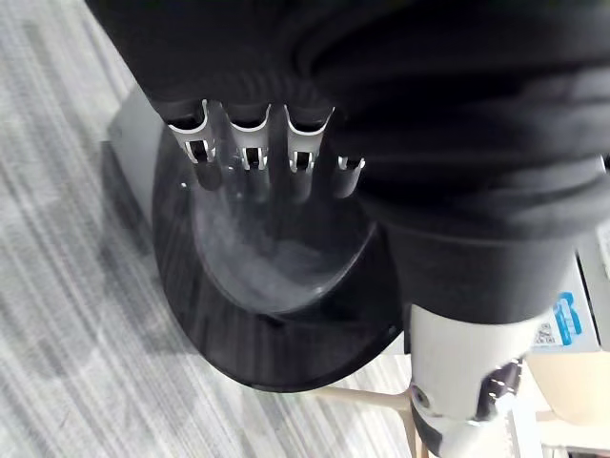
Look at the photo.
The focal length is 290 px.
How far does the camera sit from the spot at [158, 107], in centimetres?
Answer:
8.9 centimetres
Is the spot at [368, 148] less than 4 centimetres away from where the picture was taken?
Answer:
no
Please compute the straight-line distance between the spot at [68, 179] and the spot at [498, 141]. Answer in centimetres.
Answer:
67.1 centimetres
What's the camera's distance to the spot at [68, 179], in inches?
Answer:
20.4 inches
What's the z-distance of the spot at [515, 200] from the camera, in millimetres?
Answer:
70 millimetres
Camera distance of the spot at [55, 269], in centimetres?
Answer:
48.1 centimetres
